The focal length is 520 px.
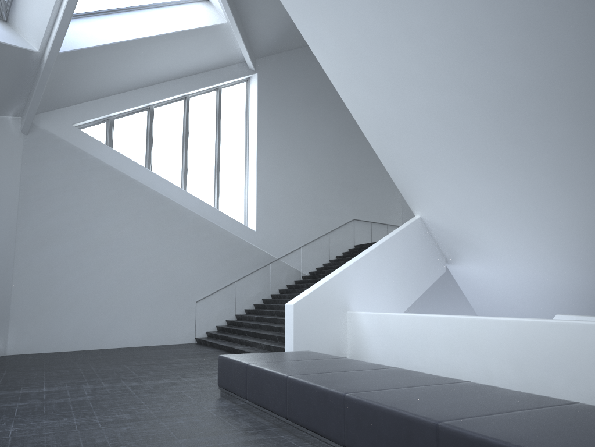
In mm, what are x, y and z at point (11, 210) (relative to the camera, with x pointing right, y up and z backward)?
(-7114, 325, -12810)

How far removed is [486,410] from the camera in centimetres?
375

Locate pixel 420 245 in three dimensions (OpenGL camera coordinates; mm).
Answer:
(3493, -619, -14646)

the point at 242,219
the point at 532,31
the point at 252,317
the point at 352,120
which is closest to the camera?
the point at 532,31

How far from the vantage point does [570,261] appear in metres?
11.2

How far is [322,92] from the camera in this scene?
21243 mm

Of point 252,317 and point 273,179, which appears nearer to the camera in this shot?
point 252,317

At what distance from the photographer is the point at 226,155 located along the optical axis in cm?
1839

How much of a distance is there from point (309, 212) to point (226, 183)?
361 centimetres

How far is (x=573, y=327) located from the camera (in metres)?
6.60

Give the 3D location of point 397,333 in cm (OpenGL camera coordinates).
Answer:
(192, -210, -985)

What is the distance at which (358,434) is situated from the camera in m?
4.16

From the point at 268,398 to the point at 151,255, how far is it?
412 inches

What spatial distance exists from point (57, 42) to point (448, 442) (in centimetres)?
1180

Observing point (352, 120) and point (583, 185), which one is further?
point (352, 120)

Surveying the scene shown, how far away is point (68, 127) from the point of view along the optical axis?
14138 millimetres

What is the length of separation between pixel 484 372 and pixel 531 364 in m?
0.91

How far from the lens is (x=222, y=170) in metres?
18.2

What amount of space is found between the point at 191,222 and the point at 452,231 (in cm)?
797

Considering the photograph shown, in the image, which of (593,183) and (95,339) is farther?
(95,339)

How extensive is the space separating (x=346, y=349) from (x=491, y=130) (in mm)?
5464

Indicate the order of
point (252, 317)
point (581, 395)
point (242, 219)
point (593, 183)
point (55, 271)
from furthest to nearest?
1. point (242, 219)
2. point (252, 317)
3. point (55, 271)
4. point (593, 183)
5. point (581, 395)

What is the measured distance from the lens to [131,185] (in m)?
15.2
